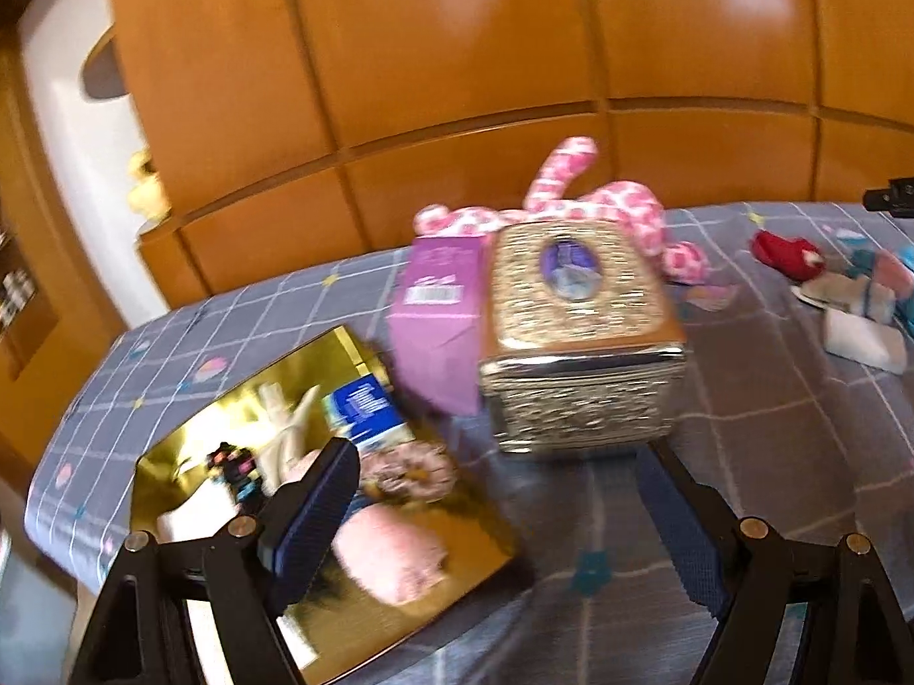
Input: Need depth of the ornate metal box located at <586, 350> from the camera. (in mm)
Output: ~209 millimeters.
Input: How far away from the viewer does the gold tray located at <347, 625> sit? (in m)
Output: ~0.193 meters.
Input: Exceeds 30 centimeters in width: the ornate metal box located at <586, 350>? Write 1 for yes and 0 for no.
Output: 0
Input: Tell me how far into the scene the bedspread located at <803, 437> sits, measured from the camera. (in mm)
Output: ~235 millimeters.
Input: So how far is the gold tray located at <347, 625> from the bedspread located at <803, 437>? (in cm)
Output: ~34.4 centimeters.
